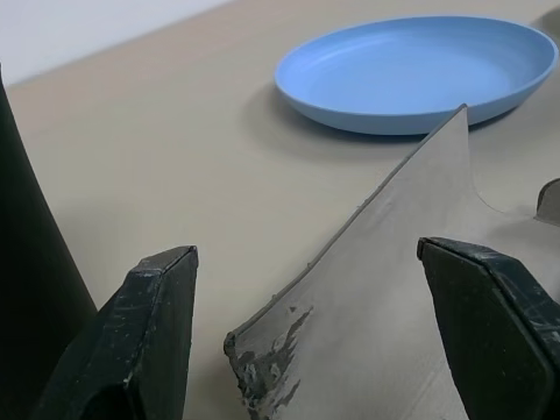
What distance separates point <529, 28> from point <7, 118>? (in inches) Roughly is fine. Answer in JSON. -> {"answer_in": 13}
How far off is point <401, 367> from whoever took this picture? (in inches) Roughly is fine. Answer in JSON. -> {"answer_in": 6}
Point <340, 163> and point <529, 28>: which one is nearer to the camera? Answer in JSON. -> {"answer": "point <340, 163>"}
